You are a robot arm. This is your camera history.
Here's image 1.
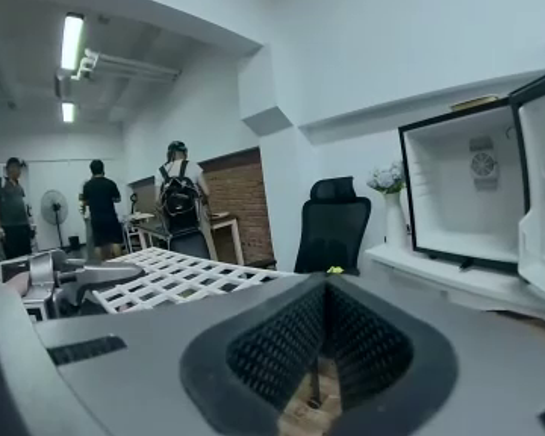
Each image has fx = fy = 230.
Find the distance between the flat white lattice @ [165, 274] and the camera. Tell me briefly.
0.290 metres or so.
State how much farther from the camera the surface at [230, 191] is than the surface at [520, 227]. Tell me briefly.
2.213 metres farther.
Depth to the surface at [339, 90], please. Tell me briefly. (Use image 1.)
Somewhere near 1.225 metres.
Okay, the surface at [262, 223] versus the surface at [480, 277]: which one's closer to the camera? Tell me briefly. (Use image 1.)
The surface at [480, 277] is closer to the camera.
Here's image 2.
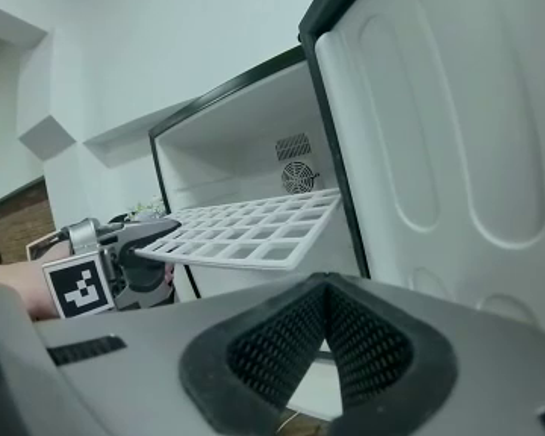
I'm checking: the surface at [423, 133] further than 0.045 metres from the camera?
yep
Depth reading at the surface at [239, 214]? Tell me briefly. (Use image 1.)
Roughly 2.492 metres.
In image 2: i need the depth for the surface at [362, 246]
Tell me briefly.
Depth: 0.190 metres.
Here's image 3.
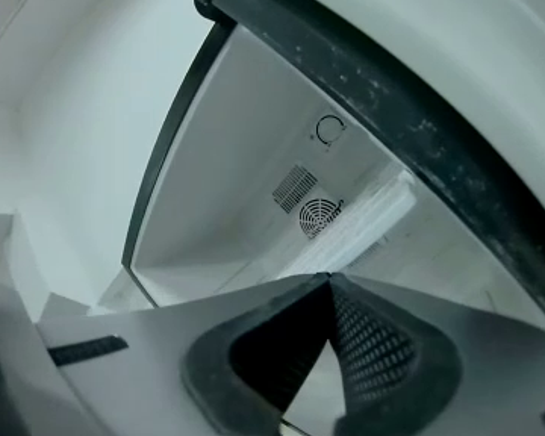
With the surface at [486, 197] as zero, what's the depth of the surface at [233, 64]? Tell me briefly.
Looks like 0.099 metres.
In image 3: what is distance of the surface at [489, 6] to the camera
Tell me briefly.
Looks like 0.022 metres.
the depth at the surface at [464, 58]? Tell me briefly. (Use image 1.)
Estimated at 0.691 metres.
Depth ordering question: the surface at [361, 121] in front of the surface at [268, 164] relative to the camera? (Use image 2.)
yep
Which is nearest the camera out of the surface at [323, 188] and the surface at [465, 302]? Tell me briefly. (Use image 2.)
The surface at [465, 302] is in front.
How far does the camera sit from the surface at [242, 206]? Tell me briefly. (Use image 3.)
I'd estimate 0.435 metres.
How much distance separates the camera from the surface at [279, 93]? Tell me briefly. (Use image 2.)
Around 0.291 metres.
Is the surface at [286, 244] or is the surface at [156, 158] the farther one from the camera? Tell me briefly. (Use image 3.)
Farther: the surface at [286, 244]
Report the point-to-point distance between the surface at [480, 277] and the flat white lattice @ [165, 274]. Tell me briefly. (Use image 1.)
Close to 0.710 metres.
